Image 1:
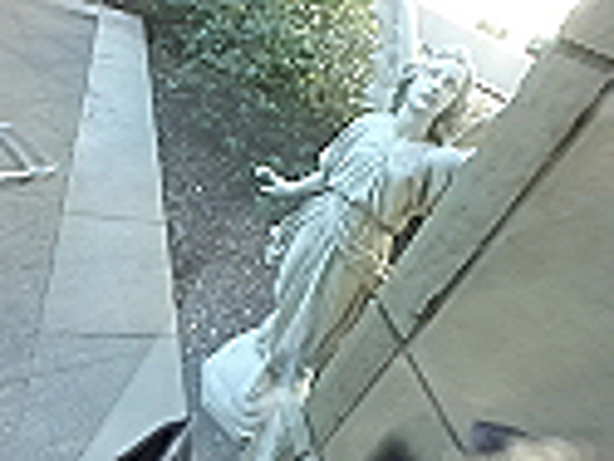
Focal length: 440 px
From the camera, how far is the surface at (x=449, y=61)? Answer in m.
1.015 m
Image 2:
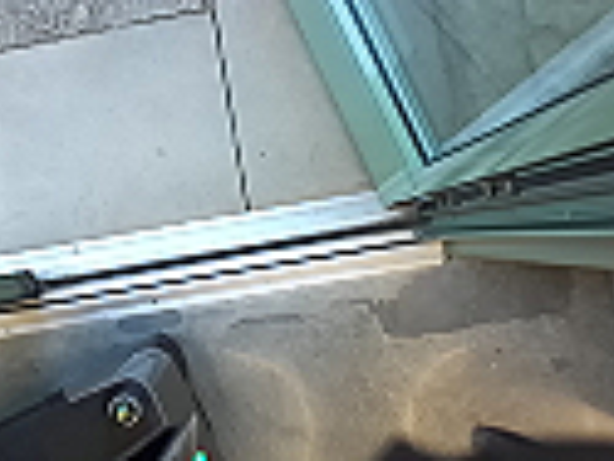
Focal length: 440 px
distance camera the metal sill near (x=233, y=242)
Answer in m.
1.036 m
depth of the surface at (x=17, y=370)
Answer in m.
1.015 m
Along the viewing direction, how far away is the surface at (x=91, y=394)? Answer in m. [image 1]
1.413 m
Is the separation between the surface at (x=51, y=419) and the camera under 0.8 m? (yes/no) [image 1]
No
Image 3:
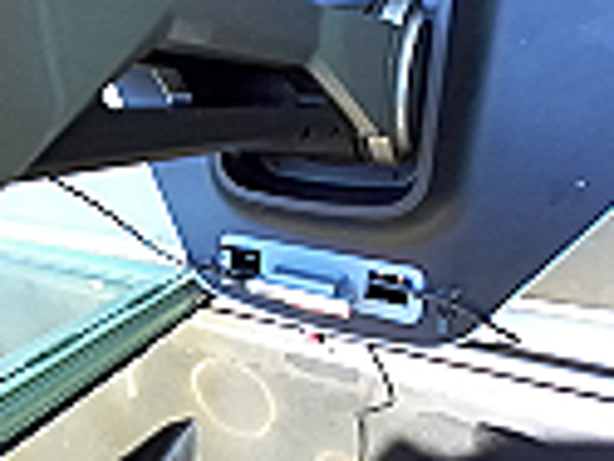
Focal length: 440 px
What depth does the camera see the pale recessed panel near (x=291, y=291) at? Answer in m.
0.463 m
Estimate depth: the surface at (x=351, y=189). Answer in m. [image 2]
1.046 m
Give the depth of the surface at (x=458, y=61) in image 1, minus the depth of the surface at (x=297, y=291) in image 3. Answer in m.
0.553 m
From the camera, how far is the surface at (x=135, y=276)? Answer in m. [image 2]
1.037 m
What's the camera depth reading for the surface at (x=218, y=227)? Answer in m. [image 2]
1.037 m
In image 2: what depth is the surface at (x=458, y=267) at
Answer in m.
1.098 m
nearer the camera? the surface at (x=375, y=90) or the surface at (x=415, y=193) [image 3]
The surface at (x=375, y=90)
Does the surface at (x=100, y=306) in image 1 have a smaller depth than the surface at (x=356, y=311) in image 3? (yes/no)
No
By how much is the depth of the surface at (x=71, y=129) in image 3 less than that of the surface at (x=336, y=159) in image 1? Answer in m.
0.993 m
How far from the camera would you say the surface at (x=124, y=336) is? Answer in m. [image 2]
1.031 m
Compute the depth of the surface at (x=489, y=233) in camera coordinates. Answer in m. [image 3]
0.377 m
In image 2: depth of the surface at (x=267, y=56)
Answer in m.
1.059 m
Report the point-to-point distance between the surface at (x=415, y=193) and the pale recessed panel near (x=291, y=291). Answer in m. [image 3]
0.164 m
